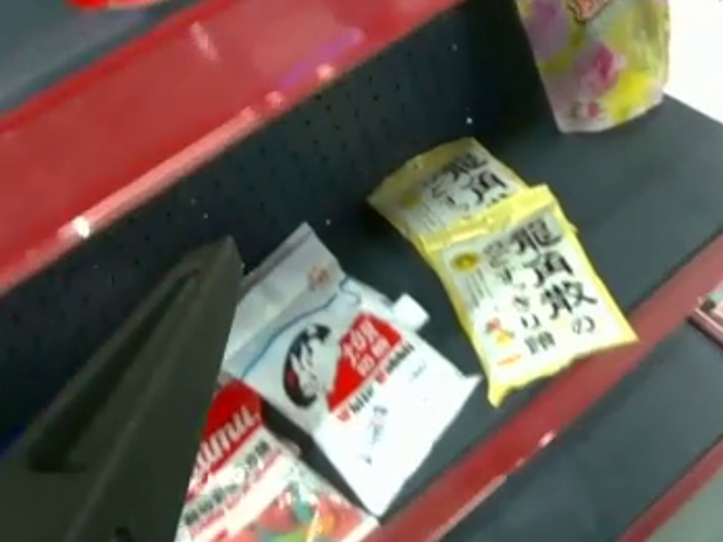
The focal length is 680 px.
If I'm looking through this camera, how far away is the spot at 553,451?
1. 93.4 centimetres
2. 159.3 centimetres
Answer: 1.
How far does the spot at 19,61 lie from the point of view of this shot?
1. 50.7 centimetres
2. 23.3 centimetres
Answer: 2.
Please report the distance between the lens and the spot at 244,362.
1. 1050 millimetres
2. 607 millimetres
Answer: 2.
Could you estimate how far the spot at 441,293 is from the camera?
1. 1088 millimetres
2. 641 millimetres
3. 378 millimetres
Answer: 2.
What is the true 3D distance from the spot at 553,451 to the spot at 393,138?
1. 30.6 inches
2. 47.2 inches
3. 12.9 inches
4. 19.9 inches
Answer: 4.
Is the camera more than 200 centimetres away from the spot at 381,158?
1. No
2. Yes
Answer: 1.
